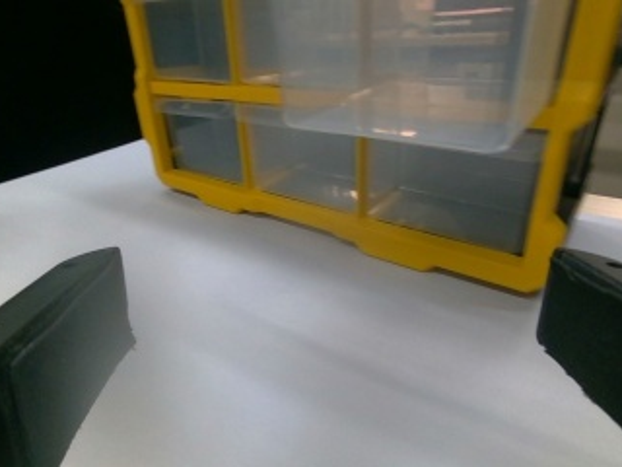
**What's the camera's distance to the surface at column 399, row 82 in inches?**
7.7 in

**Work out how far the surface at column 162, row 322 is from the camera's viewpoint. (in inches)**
10.5 in

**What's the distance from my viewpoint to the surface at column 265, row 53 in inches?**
13.0 in

